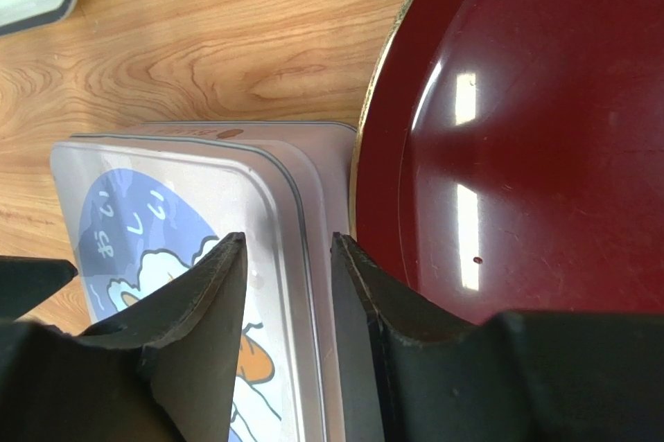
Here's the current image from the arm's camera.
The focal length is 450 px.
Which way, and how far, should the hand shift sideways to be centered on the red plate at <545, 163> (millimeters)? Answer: Right by 91 millimeters.
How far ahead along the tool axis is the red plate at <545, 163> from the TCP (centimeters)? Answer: 2.5 centimeters.
